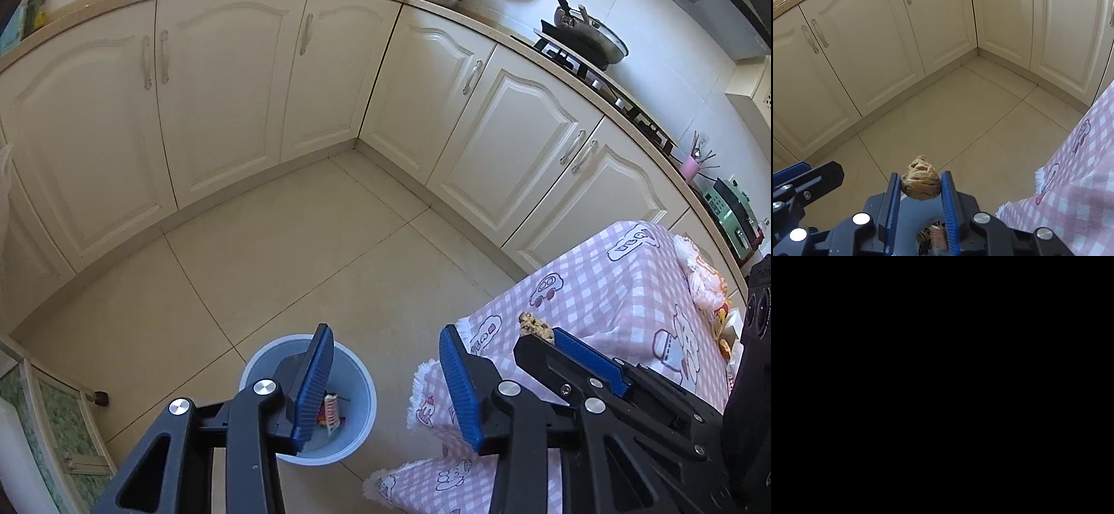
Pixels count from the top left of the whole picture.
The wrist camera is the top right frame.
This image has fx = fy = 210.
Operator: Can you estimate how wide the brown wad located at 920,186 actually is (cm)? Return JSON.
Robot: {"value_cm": 2.5}
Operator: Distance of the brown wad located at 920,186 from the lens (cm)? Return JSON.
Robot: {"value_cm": 11.8}
